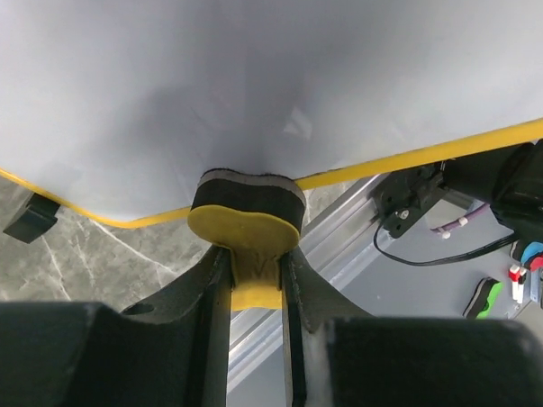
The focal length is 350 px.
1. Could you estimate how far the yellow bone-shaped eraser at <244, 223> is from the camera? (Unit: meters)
0.121m
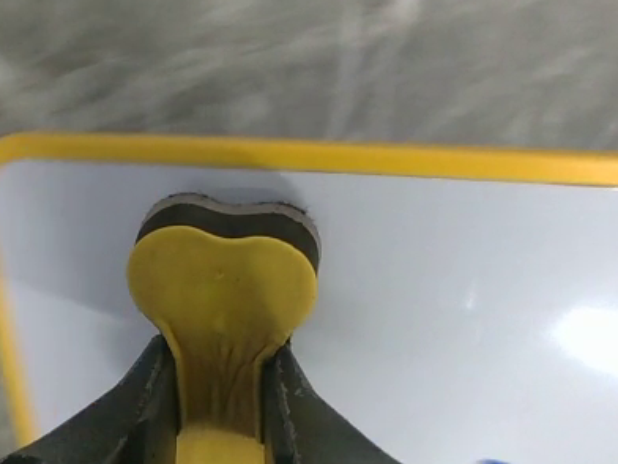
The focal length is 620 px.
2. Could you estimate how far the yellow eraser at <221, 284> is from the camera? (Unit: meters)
0.119m
